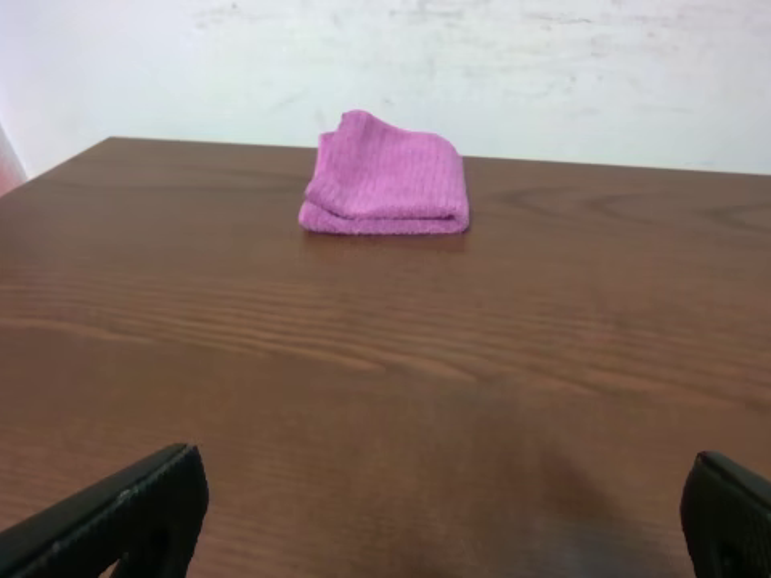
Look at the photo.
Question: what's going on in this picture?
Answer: a pinkish-purple cloth sits near the far edge of a brown wooden surface in front of a whitish wall, with two dark gripper fingers at the bottom corners.

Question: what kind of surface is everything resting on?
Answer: a brown wooden tabletop

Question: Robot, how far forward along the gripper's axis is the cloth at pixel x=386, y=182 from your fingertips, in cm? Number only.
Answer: 41.8

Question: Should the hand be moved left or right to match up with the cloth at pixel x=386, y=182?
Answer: left

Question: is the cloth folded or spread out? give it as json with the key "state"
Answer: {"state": "folded"}

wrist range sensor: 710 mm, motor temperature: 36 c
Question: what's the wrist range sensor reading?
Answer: 710 mm

